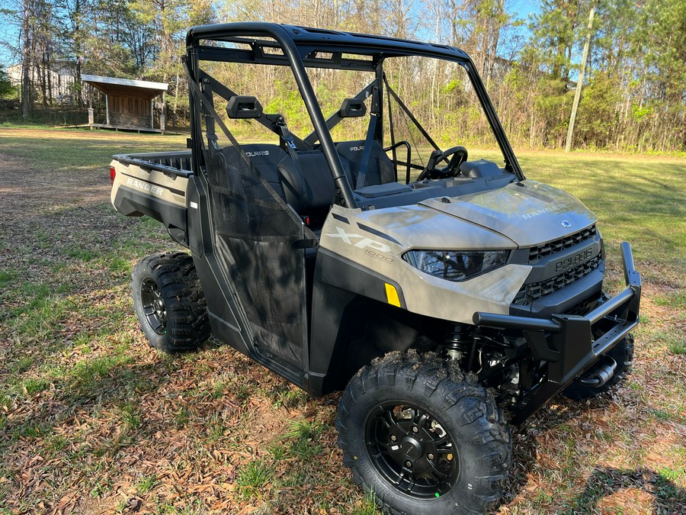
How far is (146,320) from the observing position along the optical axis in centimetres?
401

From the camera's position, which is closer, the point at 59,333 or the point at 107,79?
the point at 59,333

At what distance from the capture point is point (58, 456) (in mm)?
2799

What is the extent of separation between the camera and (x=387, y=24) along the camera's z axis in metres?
11.6

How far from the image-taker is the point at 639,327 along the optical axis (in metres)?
4.61

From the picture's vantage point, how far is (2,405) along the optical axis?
3207mm

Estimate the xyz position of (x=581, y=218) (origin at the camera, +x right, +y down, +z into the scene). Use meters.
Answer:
(1.18, -0.19, 2.65)

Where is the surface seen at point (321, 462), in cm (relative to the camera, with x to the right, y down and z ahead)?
(-11, 107, 280)

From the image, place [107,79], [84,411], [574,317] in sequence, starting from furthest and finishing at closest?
[107,79], [84,411], [574,317]

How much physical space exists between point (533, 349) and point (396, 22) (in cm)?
1074

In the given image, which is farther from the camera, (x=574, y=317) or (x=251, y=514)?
(x=251, y=514)

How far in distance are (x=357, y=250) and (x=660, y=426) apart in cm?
231

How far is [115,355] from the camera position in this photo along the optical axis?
3.85 meters

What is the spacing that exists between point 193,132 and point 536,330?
2.17m

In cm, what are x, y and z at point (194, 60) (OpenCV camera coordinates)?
(-85, -113, 307)

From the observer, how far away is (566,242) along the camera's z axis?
2.47 metres

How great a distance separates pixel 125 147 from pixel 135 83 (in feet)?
30.4

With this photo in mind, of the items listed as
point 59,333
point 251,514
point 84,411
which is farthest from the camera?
point 59,333

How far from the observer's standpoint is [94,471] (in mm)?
2693

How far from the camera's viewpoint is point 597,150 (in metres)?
25.5

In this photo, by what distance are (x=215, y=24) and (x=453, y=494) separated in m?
2.59

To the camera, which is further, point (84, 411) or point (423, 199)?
point (84, 411)

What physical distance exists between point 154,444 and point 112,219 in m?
5.91
